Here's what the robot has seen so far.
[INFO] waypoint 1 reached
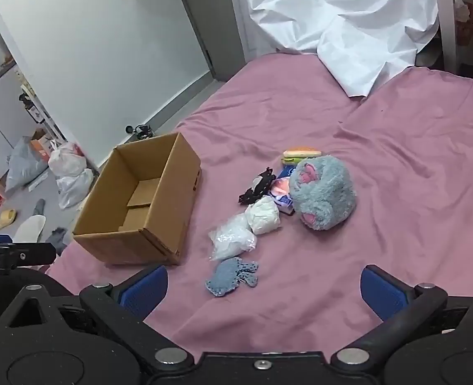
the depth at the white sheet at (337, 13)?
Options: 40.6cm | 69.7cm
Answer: 69.7cm
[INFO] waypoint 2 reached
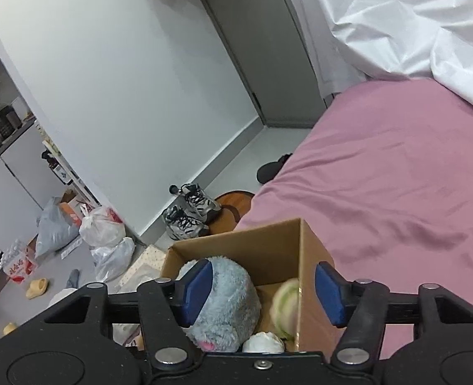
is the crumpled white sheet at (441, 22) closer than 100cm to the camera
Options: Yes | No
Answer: Yes
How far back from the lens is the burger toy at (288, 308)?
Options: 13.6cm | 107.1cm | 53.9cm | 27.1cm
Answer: 27.1cm
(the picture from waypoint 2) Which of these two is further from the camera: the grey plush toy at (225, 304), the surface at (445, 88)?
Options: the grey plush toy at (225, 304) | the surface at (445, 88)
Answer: the surface at (445, 88)
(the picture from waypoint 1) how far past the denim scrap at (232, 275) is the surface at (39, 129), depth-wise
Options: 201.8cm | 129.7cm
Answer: 129.7cm
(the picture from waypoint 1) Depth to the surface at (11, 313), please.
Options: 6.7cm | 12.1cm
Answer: 6.7cm
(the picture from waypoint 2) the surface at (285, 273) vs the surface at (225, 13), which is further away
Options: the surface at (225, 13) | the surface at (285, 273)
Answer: the surface at (225, 13)
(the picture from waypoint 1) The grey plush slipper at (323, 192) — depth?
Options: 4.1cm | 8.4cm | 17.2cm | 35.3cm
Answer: 35.3cm
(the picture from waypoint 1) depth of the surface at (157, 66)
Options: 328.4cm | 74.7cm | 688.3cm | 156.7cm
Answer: 156.7cm
